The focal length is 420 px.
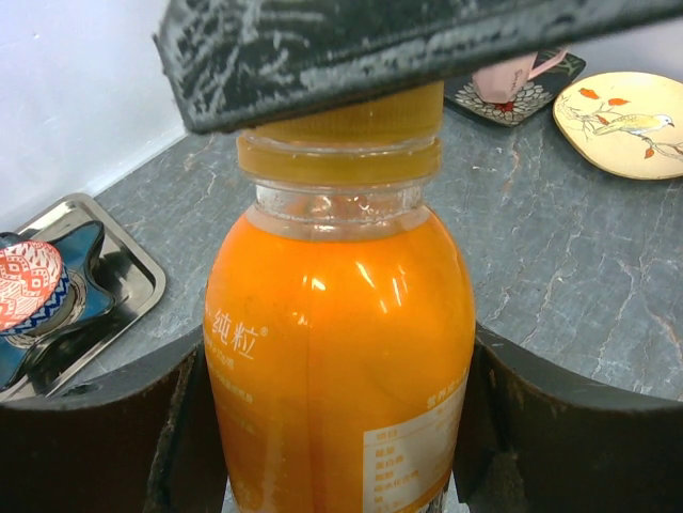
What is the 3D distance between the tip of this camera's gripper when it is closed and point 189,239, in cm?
45.2

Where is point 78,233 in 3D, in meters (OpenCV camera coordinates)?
(-0.343, -0.031, 0.526)

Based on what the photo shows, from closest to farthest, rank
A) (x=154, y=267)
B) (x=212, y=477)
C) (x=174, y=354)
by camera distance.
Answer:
(x=212, y=477) < (x=174, y=354) < (x=154, y=267)

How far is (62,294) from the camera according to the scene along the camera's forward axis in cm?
46.6

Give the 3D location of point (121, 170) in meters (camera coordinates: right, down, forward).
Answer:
(-0.346, -0.133, 0.633)

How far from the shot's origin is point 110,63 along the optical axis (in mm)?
555

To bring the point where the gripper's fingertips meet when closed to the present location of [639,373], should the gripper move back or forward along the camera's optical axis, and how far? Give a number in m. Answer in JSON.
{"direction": "forward", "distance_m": 0.253}

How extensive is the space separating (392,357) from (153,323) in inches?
19.02

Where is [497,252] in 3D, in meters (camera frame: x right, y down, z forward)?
(0.176, -0.006, 0.489)

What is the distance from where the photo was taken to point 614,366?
40.8 cm

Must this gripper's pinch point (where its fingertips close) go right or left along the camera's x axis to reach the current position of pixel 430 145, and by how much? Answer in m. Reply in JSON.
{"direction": "right", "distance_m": 0.017}

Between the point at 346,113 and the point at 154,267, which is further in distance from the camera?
the point at 154,267

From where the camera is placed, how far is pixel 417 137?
7.2cm

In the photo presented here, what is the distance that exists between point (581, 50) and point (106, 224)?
0.741 metres

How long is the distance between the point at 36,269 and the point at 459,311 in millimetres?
588

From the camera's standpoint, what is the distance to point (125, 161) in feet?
2.090

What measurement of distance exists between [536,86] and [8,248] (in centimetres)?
73.3

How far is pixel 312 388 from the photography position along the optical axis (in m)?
0.073

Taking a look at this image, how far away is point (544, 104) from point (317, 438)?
0.638m

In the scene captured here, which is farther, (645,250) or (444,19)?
(645,250)

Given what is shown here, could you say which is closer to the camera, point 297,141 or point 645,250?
point 297,141

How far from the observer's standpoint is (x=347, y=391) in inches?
2.85

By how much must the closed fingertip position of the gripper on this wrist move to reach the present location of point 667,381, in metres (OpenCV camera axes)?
(0.308, 0.099, 0.247)

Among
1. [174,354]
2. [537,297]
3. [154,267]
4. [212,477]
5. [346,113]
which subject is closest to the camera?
[212,477]

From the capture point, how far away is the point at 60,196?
60.5cm

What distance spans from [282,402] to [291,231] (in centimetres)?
2.9

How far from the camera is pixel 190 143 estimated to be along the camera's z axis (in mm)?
648
